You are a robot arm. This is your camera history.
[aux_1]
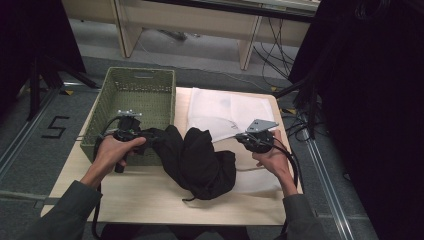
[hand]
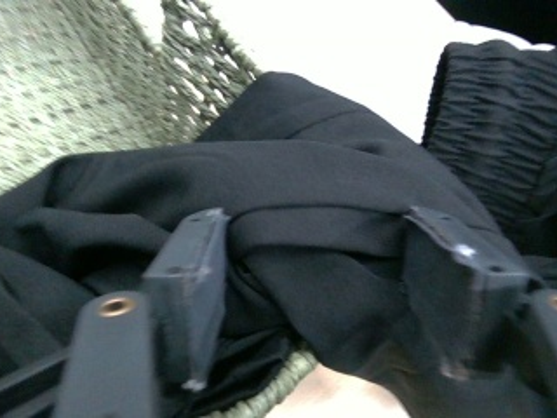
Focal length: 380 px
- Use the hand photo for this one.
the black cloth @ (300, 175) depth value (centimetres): 10
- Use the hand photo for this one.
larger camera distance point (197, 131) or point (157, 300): point (197, 131)
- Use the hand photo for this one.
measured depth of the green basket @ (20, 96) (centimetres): 23
